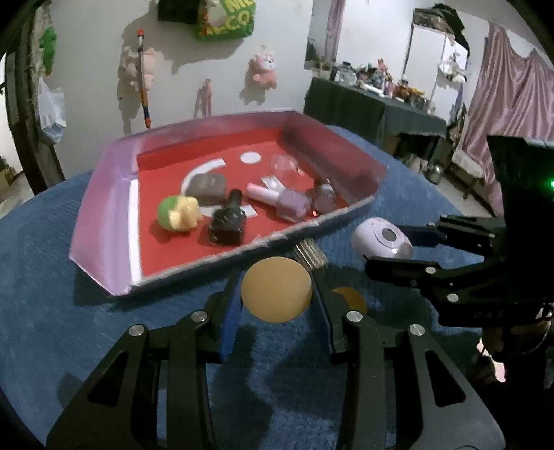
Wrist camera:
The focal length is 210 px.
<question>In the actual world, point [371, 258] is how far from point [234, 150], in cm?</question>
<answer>27.8 centimetres.</answer>
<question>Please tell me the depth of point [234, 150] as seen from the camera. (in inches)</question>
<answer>13.2 inches.</answer>
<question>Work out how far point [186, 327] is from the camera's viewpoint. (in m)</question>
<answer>0.070 metres.</answer>
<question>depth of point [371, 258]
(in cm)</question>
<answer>13.9 centimetres.</answer>
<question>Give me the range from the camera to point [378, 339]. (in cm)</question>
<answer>6.1 centimetres.</answer>
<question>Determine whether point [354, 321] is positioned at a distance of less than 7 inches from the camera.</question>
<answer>Yes.</answer>
